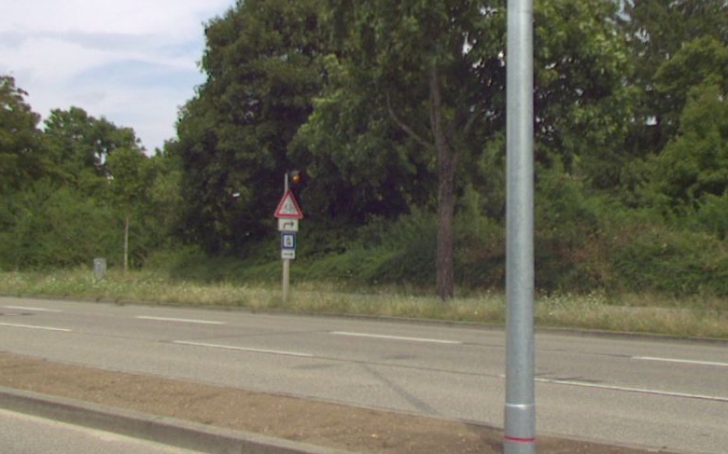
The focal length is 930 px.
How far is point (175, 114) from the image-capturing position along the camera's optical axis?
35229 millimetres

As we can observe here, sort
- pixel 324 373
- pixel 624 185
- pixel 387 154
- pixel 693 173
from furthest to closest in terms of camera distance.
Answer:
pixel 624 185, pixel 693 173, pixel 387 154, pixel 324 373

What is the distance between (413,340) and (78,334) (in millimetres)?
6125

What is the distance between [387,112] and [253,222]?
1756 cm

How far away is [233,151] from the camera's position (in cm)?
3264

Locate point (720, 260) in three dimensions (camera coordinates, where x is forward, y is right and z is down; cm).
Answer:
(2382, 900, 82)

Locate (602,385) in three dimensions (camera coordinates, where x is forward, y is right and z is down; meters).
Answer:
(10.20, 2.59, 1.68)

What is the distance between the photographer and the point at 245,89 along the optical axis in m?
33.3

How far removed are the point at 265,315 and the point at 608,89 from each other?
969cm

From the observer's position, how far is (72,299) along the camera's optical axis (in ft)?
96.8

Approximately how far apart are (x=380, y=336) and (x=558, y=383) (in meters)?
7.52

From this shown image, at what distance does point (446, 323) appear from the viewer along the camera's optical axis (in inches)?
785

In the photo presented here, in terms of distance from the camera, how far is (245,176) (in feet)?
108

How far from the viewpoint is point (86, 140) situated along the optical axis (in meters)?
77.6

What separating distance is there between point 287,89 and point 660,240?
45.1 feet

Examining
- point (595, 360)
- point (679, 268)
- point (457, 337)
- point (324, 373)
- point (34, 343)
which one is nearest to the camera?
point (324, 373)

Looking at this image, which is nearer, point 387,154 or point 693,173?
point 387,154

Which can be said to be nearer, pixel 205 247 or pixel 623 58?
pixel 623 58

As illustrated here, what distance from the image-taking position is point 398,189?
103 ft

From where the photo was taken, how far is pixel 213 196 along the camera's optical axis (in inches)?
1331

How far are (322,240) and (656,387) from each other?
75.1 feet

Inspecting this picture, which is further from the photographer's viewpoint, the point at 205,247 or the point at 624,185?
the point at 624,185

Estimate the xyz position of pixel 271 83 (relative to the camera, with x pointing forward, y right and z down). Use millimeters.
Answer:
(31871, -3203, -4785)
